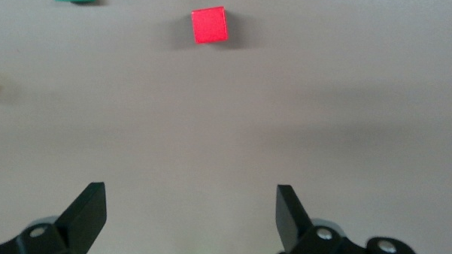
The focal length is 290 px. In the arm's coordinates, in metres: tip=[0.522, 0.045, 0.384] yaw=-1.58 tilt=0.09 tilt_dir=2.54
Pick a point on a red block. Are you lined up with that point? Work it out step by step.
Red block: at (210, 25)
Where the gripper would land: (215, 78)
Error right in the image ≈ -0.006 m
Error up in the image ≈ 0.096 m
Image right, in the arm's axes = (cos(yaw), sin(yaw)) = (cos(-1.58), sin(-1.58)) = (-0.009, -1.000)
Image up, in the arm's axes = (-sin(yaw), cos(yaw)) = (1.000, -0.009)
Move = error right × image right + error up × image up = -0.006 × (-0.009, -1.000) + 0.096 × (1.000, -0.009) = (0.096, 0.005) m
New position = tip + move = (0.522, 0.045) + (0.096, 0.005) = (0.618, 0.050) m
Length of the move = √(0.096² + 0.005²) = 0.096 m
Lined up (within 0.02 m)? 0.096 ≥ 0.02, so no
